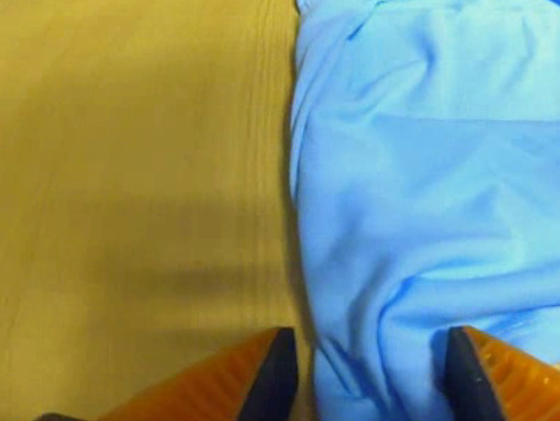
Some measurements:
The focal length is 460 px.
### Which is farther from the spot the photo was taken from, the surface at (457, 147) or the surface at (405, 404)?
The surface at (457, 147).

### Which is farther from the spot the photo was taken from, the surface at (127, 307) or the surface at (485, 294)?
The surface at (127, 307).

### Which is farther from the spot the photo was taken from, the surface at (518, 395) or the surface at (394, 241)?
The surface at (394, 241).

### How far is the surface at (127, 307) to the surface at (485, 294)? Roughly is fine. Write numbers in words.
Fourteen centimetres.

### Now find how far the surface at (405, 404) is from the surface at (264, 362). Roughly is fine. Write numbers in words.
Five centimetres.

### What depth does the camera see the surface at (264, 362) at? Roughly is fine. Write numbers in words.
Twelve centimetres.

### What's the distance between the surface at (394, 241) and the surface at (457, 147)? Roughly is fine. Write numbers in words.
Seven centimetres.

